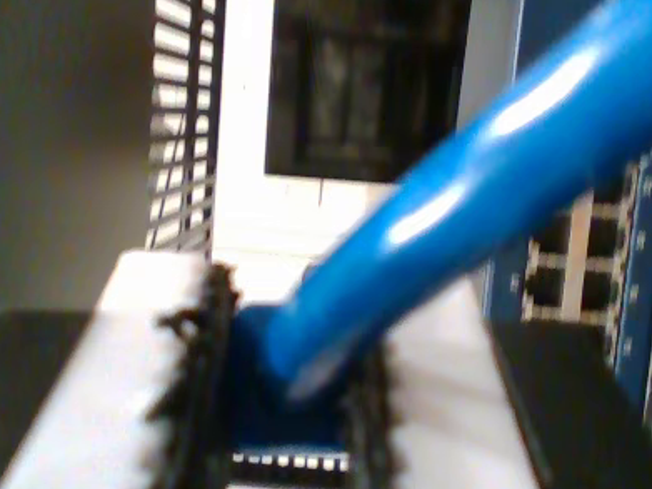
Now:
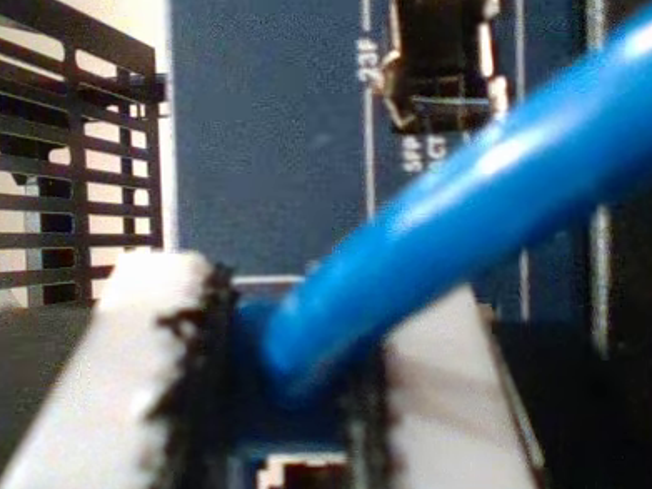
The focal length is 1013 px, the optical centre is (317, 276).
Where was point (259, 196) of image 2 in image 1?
[556, 43]
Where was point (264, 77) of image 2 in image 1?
out of view
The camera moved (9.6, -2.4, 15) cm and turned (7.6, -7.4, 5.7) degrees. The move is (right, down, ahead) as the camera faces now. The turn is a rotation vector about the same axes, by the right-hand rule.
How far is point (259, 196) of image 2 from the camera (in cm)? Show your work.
In image 1: (556, 43)
Lens distortion: small
With the camera's turn undone = (556, 43) rotated by (-7.6, 7.4, -5.7) degrees = (673, 146)
Disparity in x = 673 − 259 = 414 px
Pixels from centre = 673 − 317 = 356 px
Depth = (focal length × move right − pixels from centre × move ahead) / disparity = (1013 × 9.6 − 356 × 15) / 414 = (9724.8 − 5340) / 414 = 4384.8 / 414 = 10.6 cm
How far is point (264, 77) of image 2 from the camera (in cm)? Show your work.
In image 1: out of view, so can't triangulate
Estimated depth ≈ 10.7 cm
